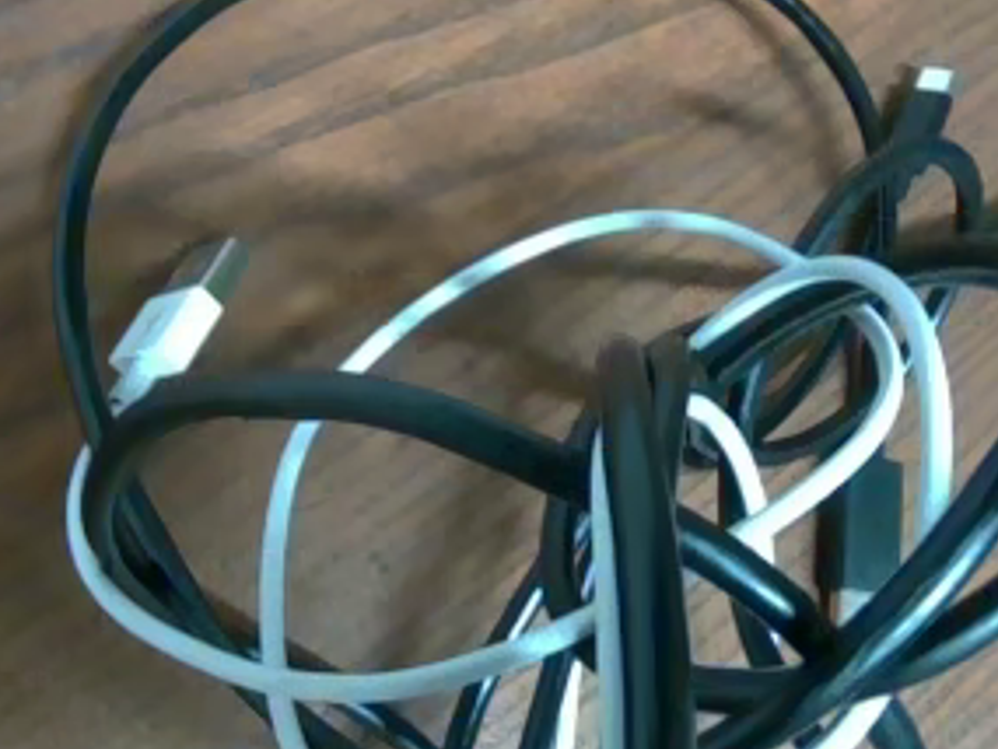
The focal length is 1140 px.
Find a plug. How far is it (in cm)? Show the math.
Pixel: (173, 327)
Endpoints: (114, 409), (236, 238)
Span in the image = √((236 − 114)² + (409 − 238)²) = 210 px
Real span ≈ 3.6 cm
Depth = focal length × real span ÷ span in the image = 1140 × 3.6 ÷ 210 = 19.5 cm
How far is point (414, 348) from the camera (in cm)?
20.3
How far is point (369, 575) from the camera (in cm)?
19.4
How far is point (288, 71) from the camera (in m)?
0.204
